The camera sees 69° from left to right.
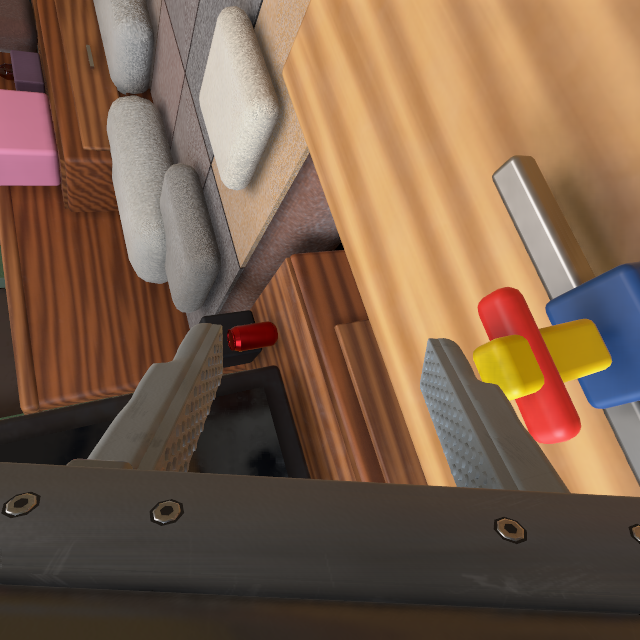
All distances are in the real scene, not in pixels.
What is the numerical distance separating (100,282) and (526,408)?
6.929 feet

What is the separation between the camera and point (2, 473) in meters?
0.07

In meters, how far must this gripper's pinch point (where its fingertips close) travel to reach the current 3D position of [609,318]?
0.13

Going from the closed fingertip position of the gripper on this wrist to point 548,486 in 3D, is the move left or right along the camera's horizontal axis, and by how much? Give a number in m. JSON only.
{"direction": "right", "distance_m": 0.046}

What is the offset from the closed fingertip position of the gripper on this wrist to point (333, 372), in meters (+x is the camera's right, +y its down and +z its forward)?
(0.028, 0.103, 0.856)

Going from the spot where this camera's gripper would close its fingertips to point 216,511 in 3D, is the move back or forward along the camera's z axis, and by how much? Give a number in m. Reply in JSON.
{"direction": "back", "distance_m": 0.096}

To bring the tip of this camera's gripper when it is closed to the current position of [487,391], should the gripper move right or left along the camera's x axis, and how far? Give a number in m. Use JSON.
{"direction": "right", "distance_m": 0.045}

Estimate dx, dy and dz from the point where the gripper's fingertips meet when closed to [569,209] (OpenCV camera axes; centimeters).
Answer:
(14.4, -7.7, 10.5)

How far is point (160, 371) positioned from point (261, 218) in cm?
109.4

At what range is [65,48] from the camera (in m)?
1.96

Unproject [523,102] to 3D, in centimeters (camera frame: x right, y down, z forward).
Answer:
(12.5, -13.4, 28.5)

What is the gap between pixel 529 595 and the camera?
59 millimetres

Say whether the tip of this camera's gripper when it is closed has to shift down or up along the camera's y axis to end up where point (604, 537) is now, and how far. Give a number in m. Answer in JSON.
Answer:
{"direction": "down", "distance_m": 0.019}

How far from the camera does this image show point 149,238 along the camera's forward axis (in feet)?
5.41

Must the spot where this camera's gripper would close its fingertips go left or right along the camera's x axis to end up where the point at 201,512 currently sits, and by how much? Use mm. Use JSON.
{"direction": "left", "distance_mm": 19}

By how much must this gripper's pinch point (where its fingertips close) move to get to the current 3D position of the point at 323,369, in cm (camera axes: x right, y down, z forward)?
(0.6, 9.7, 85.9)

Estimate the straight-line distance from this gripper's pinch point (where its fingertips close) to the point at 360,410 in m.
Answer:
0.87

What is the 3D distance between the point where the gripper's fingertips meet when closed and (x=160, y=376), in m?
0.06

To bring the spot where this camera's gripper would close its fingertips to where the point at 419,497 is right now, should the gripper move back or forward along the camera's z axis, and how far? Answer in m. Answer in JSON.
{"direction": "back", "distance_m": 0.090}

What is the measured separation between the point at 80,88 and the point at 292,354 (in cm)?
159.0
